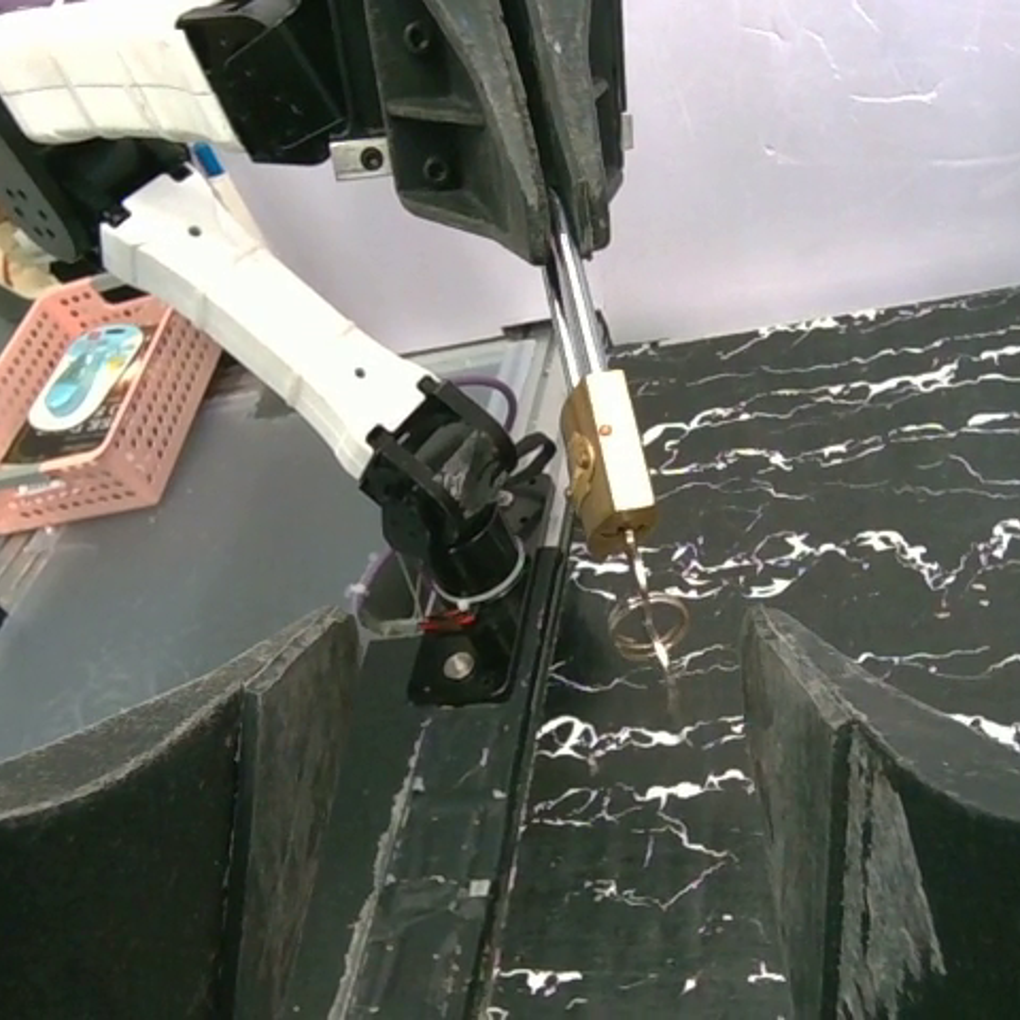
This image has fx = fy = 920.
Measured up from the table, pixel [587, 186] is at 36.5cm.
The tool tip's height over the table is 32.7cm.
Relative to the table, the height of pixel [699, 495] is 0.0cm.
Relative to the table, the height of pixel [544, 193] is 36.5cm.
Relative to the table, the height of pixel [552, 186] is 36.4cm.
